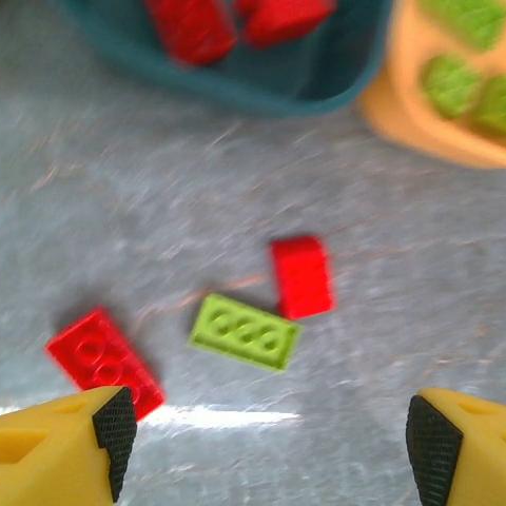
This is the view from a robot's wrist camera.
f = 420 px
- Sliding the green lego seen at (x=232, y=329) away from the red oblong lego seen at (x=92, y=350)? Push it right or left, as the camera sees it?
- right
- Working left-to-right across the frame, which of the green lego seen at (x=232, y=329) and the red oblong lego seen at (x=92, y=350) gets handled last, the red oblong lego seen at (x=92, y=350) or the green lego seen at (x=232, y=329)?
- the green lego
